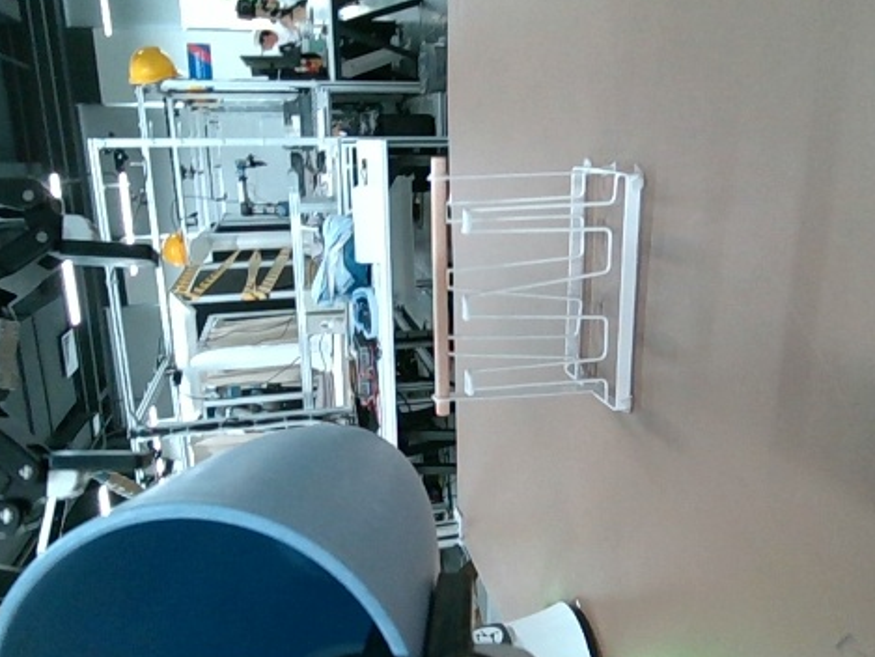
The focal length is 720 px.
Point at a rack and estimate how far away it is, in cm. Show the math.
Pixel: (528, 290)
Endpoints: (537, 396), (547, 173)
Size in pixels = √((547 - 537)² + (396 - 173)²) = 223 px
Real size ≈ 29.1 cm
Depth = focal length × real size / size in pixels = 720 × 29.1 / 223 = 94.0 cm
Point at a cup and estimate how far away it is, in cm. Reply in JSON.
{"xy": [211, 590], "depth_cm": 18.4}
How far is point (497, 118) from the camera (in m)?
1.09
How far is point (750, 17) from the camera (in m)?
0.49
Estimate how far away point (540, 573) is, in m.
1.07
